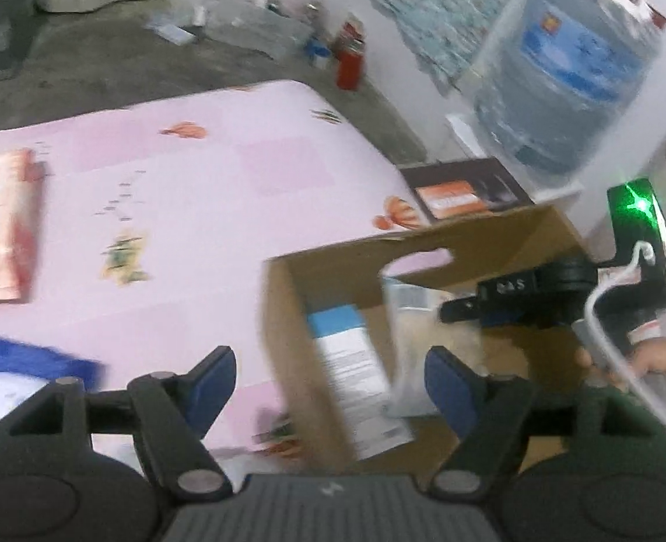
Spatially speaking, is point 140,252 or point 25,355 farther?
point 140,252

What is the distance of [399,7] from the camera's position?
1.191 metres

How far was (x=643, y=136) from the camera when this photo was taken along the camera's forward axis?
0.664 metres

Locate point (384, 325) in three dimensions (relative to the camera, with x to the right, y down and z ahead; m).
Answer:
(0.045, 0.049, 0.386)

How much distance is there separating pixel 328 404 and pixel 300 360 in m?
0.033

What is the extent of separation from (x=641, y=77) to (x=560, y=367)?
0.568 meters

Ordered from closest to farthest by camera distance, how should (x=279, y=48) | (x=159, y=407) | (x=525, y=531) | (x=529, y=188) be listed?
(x=525, y=531), (x=159, y=407), (x=529, y=188), (x=279, y=48)

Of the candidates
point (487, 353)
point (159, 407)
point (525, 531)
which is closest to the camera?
point (525, 531)

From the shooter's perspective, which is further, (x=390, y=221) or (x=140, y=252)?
(x=390, y=221)

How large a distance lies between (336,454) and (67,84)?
5.167 ft

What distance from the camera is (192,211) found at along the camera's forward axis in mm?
435

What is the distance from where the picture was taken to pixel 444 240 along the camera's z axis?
354 millimetres

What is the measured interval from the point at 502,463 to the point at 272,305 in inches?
9.24

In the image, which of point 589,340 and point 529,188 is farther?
point 529,188

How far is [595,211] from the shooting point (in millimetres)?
822

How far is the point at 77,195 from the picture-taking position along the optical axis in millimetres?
417

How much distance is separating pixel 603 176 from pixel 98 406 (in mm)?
961

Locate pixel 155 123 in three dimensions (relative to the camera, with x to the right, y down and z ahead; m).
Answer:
(-0.229, -0.187, 0.505)

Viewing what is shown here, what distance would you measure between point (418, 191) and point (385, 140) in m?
0.820

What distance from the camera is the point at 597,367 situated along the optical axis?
0.837 ft

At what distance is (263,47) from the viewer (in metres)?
1.509

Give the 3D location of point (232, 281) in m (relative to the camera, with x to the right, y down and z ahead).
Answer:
(-0.093, 0.010, 0.398)

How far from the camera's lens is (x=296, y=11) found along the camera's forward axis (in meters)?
1.575
